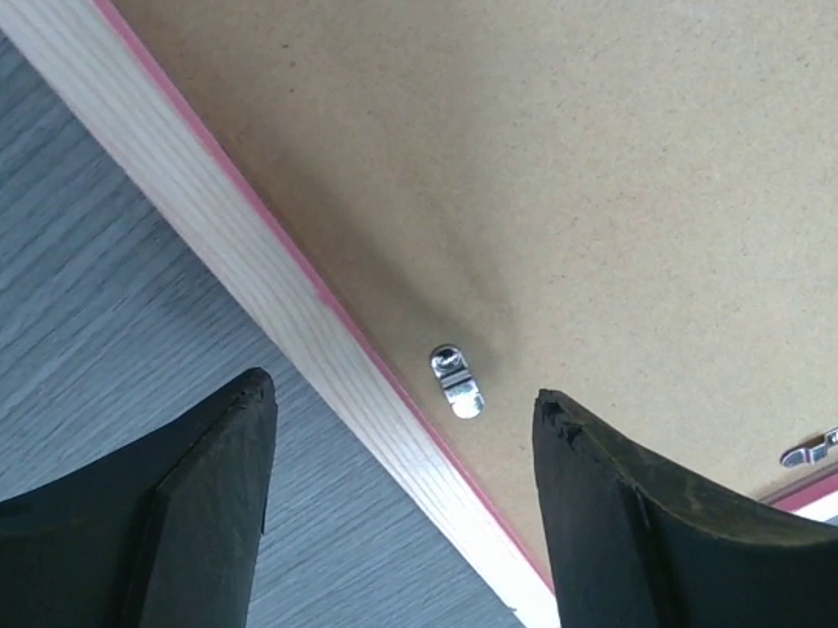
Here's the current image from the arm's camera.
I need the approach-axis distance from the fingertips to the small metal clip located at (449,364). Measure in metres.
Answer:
0.018 m
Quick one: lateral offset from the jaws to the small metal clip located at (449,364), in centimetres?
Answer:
1.1 cm right
